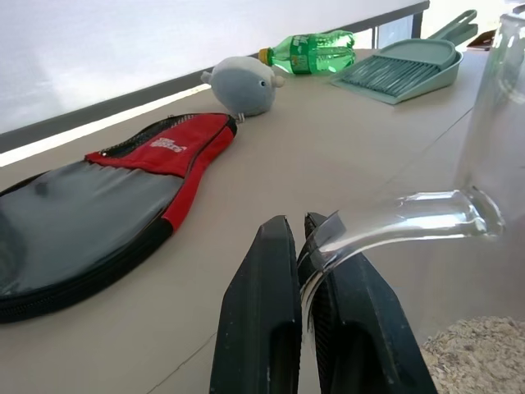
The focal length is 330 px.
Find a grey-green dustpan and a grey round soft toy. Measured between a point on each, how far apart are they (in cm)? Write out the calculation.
Grey-green dustpan: pixel (402, 66), depth ≈ 44.2 cm
Grey round soft toy: pixel (242, 84), depth ≈ 39.5 cm
Difference in the image plane ≈ 22.1 cm
Depth difference = 44.2 − 39.5 = 4.7 cm
Straight-line distance = √(difference in the image plane² + depth difference²) = √(22.1² + 4.7²) = 22.6 cm
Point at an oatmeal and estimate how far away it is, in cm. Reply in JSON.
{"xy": [480, 354], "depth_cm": 12.6}
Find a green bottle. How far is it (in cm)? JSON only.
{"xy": [311, 51], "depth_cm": 52.9}
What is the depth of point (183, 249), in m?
0.216
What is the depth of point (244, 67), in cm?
39.0
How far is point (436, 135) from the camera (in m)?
0.307
